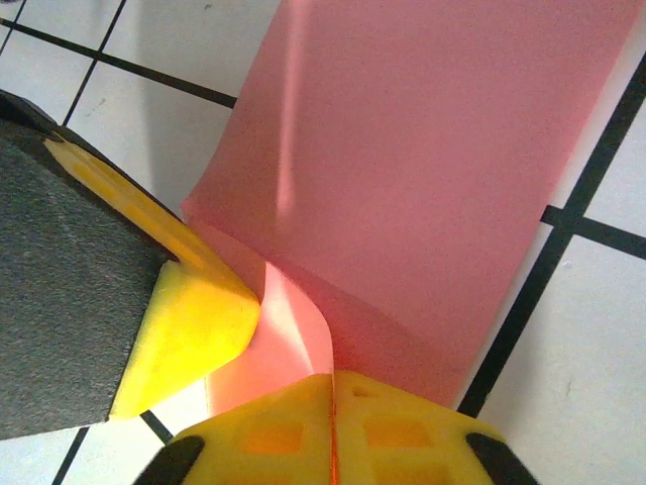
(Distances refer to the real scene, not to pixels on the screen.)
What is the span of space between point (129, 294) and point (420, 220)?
6.5 centimetres

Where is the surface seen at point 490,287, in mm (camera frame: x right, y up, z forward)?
(36, -9, 86)

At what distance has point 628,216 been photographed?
3.02 inches

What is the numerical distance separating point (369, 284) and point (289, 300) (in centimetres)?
2.3

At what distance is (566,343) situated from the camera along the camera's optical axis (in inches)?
3.04

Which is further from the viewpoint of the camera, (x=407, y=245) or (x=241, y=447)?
(x=407, y=245)

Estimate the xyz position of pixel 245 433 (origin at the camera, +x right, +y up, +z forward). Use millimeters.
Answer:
(-13, -33, 69)

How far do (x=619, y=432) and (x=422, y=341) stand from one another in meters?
0.04

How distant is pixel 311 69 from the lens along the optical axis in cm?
12.0

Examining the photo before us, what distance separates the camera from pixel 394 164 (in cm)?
10.2

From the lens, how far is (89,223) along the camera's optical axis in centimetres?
6.7

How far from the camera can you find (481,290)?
0.283ft

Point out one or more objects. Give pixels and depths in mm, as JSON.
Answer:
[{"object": "worktop", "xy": [151, 111], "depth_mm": 153}]

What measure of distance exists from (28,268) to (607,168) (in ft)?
0.36

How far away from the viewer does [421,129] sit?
100 millimetres

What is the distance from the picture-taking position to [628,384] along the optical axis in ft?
0.23

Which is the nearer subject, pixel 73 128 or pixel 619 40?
pixel 619 40
